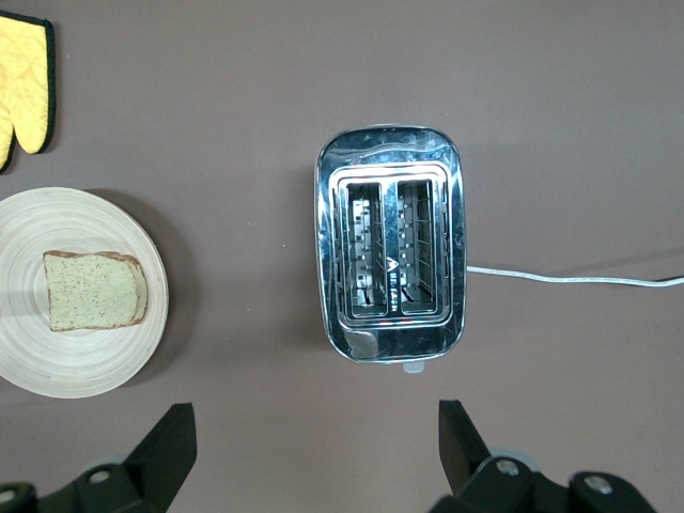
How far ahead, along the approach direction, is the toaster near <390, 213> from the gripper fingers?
Approx. 11 inches.
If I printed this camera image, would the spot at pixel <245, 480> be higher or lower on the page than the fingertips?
Lower.
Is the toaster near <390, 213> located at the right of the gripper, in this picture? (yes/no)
Yes.
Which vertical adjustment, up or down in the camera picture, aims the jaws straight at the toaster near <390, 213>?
Up.
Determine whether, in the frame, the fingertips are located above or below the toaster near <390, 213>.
Below.
